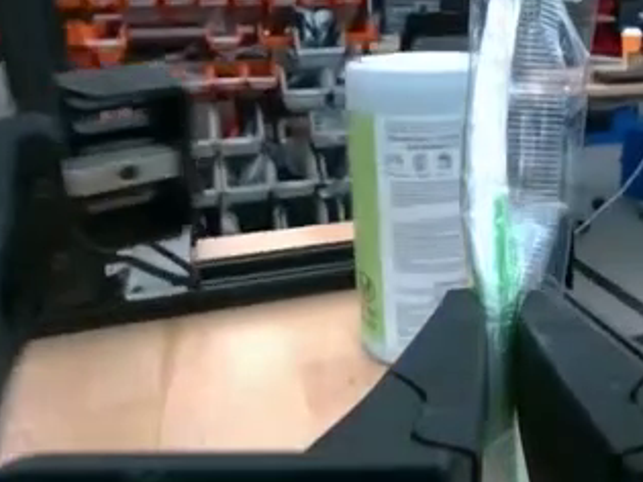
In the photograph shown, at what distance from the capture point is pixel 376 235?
0.447 metres

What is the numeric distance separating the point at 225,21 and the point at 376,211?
1.797 m

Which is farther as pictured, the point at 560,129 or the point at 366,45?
the point at 366,45

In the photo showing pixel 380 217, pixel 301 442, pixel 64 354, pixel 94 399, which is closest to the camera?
pixel 301 442

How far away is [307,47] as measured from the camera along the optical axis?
2.064m

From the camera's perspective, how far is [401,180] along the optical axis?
0.419m

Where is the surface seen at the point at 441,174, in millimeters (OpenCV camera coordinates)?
(77, -42, 413)

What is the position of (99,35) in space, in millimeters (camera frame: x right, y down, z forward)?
(-667, -629, 2102)

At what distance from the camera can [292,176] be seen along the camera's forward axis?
7.319 ft

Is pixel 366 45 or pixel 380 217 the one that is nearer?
pixel 380 217

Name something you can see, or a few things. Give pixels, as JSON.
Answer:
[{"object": "clear wrapper", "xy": [519, 76]}]

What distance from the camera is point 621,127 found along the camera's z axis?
3.179 metres

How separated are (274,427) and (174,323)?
0.179 meters

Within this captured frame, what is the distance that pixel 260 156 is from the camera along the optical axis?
216.0 centimetres

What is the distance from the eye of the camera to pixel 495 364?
93 mm

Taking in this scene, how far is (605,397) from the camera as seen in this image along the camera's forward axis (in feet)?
0.216

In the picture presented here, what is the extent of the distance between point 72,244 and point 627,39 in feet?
9.690

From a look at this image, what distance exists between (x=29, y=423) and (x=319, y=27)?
5.831ft
